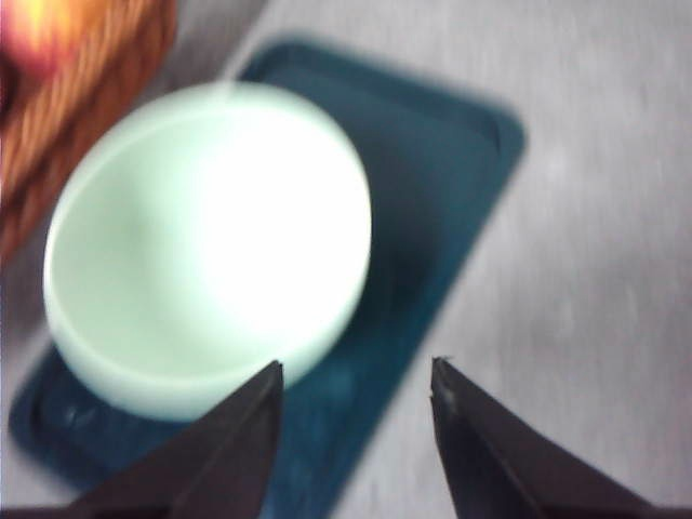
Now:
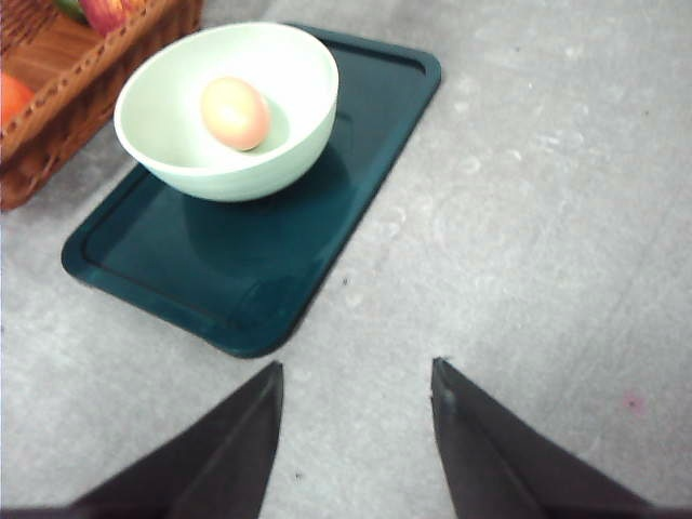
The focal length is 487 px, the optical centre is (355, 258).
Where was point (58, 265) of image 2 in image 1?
[8, 435]
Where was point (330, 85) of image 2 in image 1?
[357, 248]
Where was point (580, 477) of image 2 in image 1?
on the gripper
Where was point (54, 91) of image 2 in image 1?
out of view
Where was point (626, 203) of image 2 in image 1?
out of view
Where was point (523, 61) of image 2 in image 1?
[653, 121]
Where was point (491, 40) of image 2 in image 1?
[603, 76]
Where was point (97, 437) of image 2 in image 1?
out of view
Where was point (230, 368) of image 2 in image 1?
out of view
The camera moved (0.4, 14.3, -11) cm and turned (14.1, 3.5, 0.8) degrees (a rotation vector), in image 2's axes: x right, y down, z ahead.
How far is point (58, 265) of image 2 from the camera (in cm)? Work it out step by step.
In image 1: (8, 435)
Lens distortion: small
Without the rotation = (8, 435) rotated by (-14.1, -3.5, -0.8) degrees = (-89, 608)
Parallax in y = 608 − 265 = 343 px
Pixels from centre = 608 − 258 = 350 px
Depth = (focal length × move down − pixels from centre × move ahead) / parallax = (487 × 14.3 − 350 × (-11)) / 343 = (6964.1 − (-3850)) / 343 = 10814.1 / 343 = 31.5 cm
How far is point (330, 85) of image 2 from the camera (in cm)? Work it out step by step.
In image 1: (357, 248)
Lens distortion: small
Without the rotation = (357, 248) rotated by (-14.1, -3.5, -0.8) degrees = (327, 370)
Parallax in y = 370 − 85 = 285 px
Pixels from centre = 370 − 258 = 112 px
Depth = (focal length × move down − pixels from centre × move ahead) / parallax = (487 × 14.3 − 112 × (-11)) / 285 = (6964.1 − (-1232)) / 285 = 8196.1 / 285 = 28.8 cm
